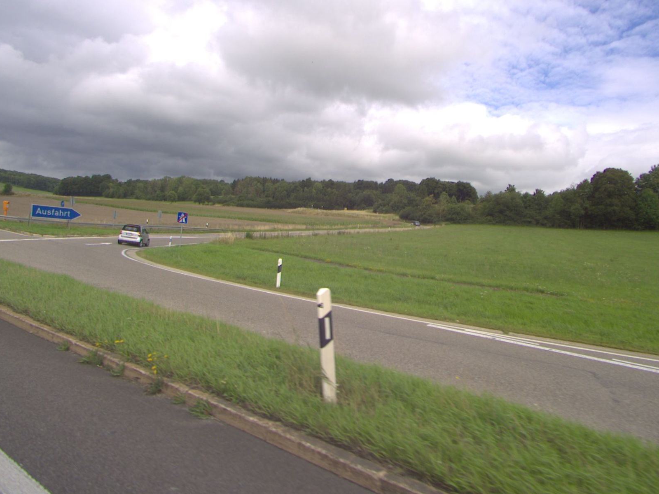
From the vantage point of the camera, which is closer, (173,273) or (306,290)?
(306,290)

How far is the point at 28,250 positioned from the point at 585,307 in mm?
21740

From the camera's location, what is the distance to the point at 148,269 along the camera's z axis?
15.7 m

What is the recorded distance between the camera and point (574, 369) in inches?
262

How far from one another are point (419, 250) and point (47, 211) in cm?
3129

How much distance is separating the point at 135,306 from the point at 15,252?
12.9m

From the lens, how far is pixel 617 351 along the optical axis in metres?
8.83

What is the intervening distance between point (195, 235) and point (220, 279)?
3561cm

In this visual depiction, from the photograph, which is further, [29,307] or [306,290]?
[306,290]

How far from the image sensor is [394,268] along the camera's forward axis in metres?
24.6

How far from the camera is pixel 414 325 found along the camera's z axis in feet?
31.3

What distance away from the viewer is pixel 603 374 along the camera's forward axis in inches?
255

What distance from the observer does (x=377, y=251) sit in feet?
119

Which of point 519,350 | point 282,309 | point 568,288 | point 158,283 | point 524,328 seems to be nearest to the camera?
point 519,350

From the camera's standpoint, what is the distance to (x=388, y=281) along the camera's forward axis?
17.2m

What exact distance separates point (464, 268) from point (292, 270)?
12.5 meters

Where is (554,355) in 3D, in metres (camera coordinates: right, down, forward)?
(4.45, 2.06, 7.75)

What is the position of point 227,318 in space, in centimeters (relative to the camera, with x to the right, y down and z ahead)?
(-193, 132, 785)

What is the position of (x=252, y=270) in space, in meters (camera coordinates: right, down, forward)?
(-3.64, 1.07, 19.55)

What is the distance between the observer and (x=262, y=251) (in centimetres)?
2952

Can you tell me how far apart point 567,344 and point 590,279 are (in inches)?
685

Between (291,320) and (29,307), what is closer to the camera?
(29,307)

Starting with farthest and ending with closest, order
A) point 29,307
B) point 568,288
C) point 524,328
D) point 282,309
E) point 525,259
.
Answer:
point 525,259 > point 568,288 > point 524,328 > point 282,309 > point 29,307
